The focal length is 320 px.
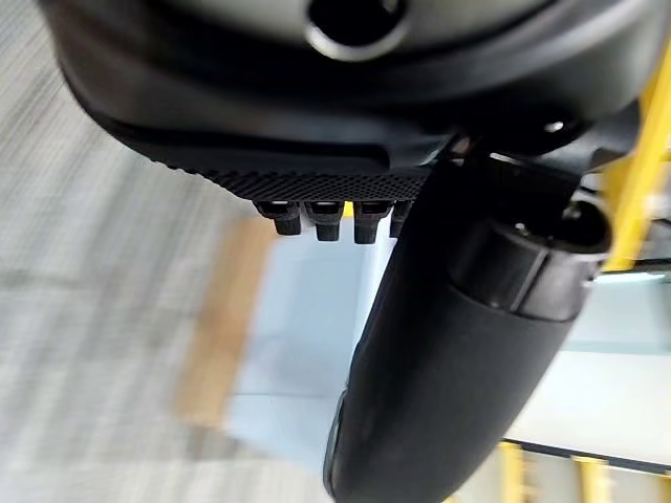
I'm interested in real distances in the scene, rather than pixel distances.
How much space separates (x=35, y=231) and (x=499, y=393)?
0.754 m

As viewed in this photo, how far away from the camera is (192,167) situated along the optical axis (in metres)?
0.065

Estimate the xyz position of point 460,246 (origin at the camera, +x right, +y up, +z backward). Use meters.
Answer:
(0.019, 0.003, -0.054)

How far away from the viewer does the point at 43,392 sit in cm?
51.3

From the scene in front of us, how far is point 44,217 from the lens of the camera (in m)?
0.557

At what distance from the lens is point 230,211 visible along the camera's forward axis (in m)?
0.941

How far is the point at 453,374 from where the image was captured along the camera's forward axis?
0.209 feet

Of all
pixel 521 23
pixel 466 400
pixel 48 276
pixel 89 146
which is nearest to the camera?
pixel 521 23

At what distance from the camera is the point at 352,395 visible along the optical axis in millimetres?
83

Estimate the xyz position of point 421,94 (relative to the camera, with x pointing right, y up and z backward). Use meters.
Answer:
(0.010, 0.023, -0.043)

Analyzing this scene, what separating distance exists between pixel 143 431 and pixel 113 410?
0.250ft

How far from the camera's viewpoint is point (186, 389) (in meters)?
0.721

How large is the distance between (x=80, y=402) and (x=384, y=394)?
28.18 inches

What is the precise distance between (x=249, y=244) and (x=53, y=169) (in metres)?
0.405

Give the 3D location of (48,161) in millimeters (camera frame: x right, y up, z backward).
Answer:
(-557, 187, -576)

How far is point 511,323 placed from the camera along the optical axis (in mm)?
56

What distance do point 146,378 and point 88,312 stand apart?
0.567 ft

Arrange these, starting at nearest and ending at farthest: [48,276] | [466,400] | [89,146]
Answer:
1. [466,400]
2. [48,276]
3. [89,146]

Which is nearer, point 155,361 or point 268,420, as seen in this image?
point 268,420

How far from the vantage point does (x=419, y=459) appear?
3.09 inches

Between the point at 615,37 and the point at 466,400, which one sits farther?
the point at 466,400

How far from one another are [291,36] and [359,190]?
49 mm

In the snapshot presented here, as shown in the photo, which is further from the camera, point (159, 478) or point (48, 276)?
point (159, 478)
